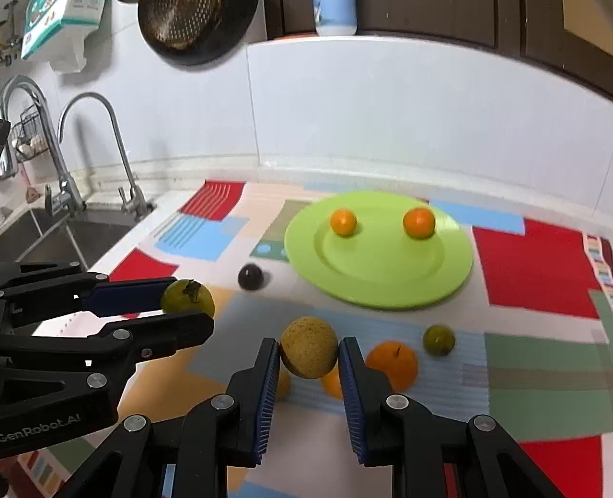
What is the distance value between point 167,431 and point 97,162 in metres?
0.757

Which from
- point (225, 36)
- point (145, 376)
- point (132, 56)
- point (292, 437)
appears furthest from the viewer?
point (132, 56)

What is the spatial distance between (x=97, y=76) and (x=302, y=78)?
45.7 centimetres

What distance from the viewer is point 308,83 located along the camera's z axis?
37.0cm

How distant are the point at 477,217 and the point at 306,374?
14.74 inches

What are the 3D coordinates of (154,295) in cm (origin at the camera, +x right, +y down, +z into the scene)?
(-8.3, 2.4, 14.4)

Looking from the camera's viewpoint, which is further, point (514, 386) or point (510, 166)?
point (510, 166)

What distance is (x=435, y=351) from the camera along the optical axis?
210mm

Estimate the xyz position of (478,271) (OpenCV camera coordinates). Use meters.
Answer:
(0.198, 0.023, 0.299)

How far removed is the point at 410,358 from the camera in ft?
0.616

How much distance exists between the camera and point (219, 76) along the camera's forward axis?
39.3cm

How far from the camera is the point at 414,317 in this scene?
256mm

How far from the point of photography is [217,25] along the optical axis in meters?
0.307

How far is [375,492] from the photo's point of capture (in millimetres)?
138

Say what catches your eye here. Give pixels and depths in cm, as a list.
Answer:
- lime green plate (376, 273): 30.2 cm
- tan round fruit (309, 345): 10.7 cm
- small green fruit (438, 341): 21.0 cm
- dark plum (249, 276): 28.8 cm

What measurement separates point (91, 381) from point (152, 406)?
0.558ft

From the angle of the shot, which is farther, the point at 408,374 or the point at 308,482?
the point at 408,374

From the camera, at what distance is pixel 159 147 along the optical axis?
0.507 meters
